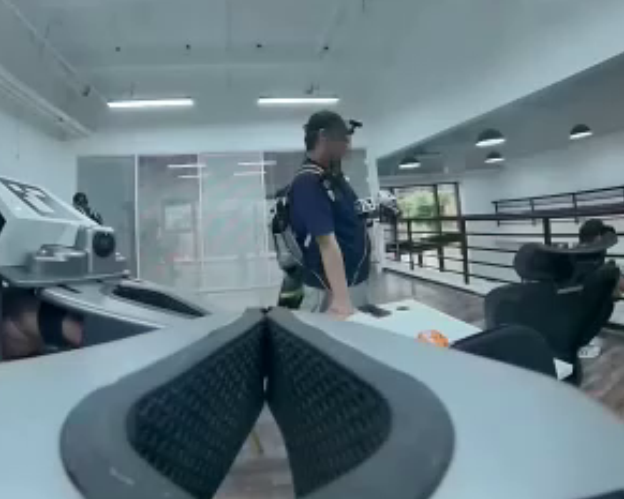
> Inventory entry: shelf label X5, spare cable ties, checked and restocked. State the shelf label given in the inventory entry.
X5
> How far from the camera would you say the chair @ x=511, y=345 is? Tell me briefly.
74 cm, roughly.
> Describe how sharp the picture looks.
The picture is soft and somewhat blurry, with little fine detail.
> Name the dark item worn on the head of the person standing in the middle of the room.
a cap
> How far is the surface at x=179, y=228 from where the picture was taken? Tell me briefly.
Somewhere near 500 cm.
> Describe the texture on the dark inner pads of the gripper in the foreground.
a bumpy, grid-like texture
